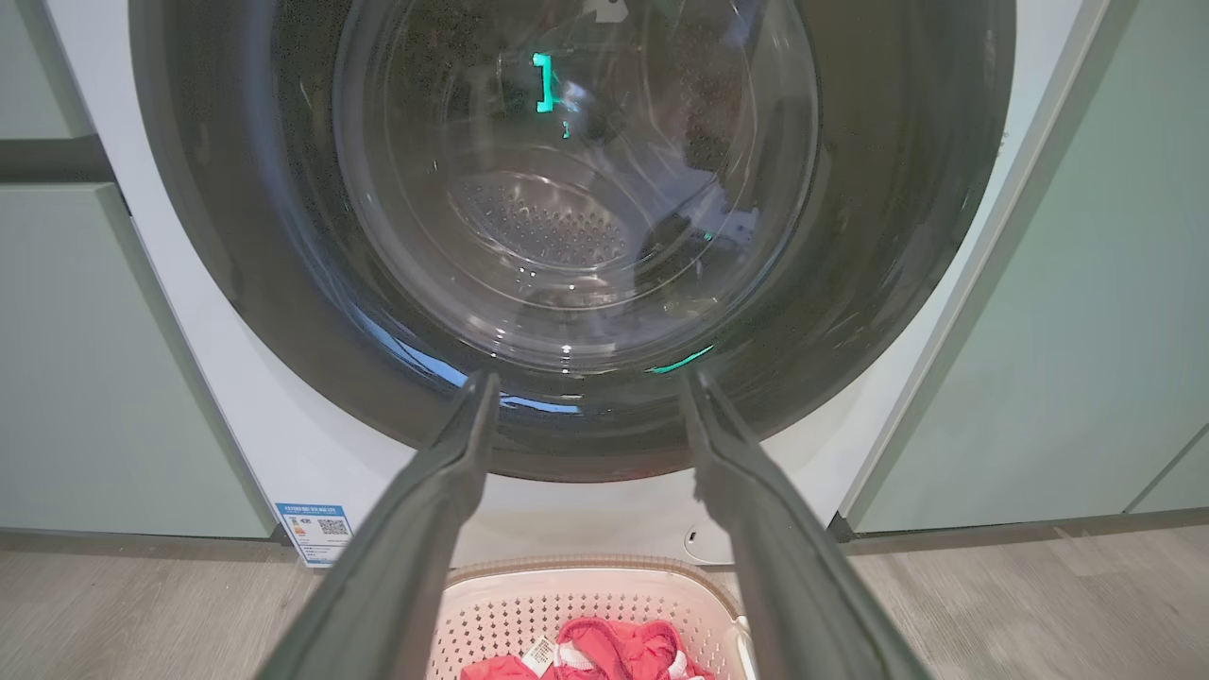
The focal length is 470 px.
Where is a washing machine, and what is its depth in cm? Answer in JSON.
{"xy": [312, 454], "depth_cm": 42.6}
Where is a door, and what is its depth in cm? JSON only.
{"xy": [587, 379], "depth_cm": 37.5}
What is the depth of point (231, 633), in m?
0.50
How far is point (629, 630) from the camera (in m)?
0.45
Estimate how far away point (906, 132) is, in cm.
26.7
